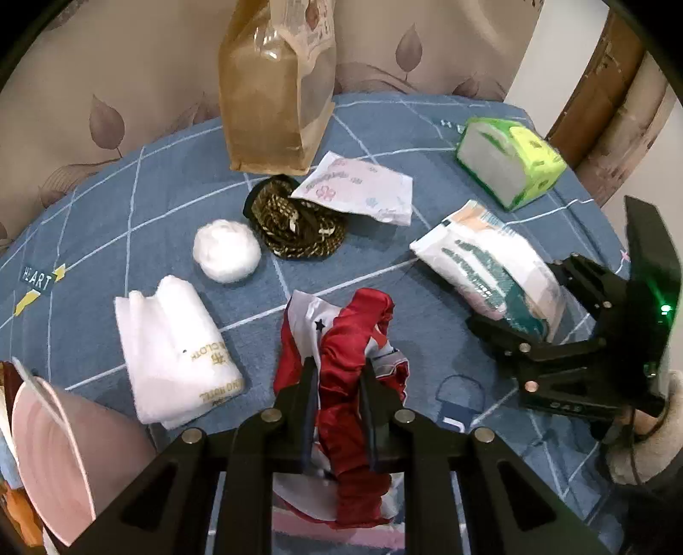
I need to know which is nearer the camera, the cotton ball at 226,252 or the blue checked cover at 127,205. The cotton ball
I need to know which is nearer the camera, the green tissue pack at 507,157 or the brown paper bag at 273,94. The brown paper bag
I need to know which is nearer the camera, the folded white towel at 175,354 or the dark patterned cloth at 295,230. The folded white towel
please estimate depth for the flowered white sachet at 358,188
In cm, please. 17.8 cm
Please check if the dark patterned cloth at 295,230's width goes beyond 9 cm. No
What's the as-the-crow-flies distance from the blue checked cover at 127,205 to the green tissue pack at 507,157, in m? 0.387 m
